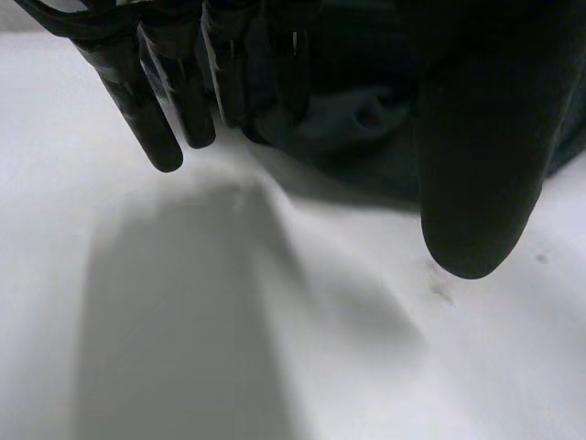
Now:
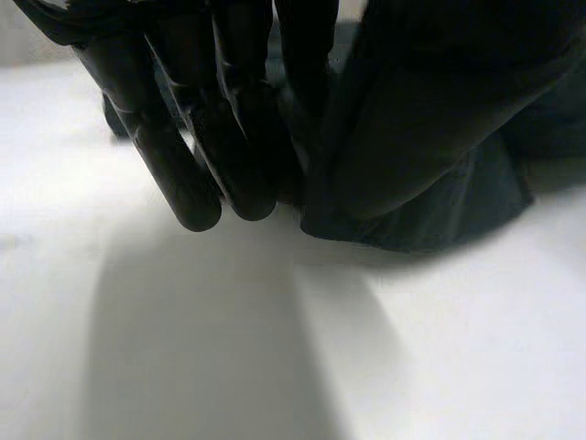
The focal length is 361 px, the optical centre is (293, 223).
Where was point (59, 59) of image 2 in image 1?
out of view
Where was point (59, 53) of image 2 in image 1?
out of view
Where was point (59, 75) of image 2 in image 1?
out of view
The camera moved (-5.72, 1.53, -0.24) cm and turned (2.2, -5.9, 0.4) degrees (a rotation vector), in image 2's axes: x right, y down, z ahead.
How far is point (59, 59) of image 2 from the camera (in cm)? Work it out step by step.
In image 1: out of view, so can't triangulate
Estimated depth ≈ 61.7 cm
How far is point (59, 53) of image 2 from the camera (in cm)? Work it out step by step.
In image 1: out of view, so can't triangulate
Estimated depth ≈ 61.3 cm
